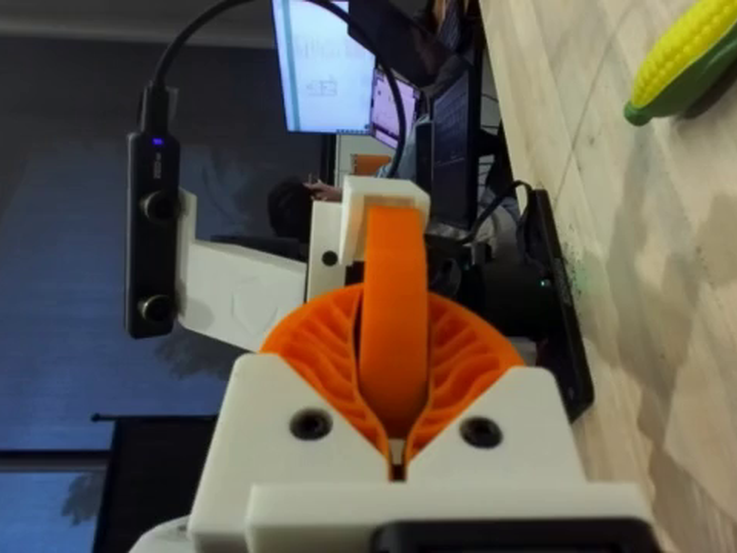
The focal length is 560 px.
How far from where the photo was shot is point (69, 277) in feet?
6.961

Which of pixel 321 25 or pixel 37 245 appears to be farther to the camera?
pixel 37 245

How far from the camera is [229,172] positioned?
2313 millimetres

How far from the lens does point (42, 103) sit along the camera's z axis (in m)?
2.339

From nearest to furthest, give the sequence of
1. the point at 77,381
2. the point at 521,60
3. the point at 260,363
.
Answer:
the point at 260,363 → the point at 521,60 → the point at 77,381

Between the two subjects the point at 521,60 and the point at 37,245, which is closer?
the point at 521,60

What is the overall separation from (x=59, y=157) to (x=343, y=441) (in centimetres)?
254.0

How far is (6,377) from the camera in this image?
199.9cm

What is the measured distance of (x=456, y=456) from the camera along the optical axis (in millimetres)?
106

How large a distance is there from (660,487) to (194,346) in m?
1.950

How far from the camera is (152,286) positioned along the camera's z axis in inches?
12.64

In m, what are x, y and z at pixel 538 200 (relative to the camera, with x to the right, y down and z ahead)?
(0.143, -0.064, 0.469)

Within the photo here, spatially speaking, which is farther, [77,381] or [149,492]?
[77,381]

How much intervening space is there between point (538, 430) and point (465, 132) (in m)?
0.733

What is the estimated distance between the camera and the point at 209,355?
2.073 m

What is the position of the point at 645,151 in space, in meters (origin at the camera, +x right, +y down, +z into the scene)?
(0.162, -0.073, 0.322)

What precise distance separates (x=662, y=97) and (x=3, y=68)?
2.802m

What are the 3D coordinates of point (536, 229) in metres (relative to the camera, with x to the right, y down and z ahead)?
(0.142, -0.040, 0.469)

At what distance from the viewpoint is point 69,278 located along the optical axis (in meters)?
2.120

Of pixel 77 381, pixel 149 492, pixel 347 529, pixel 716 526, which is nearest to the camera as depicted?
pixel 347 529

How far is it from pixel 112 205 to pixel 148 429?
1027 millimetres

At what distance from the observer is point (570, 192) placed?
0.428 meters

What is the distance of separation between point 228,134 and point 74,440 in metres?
1.294
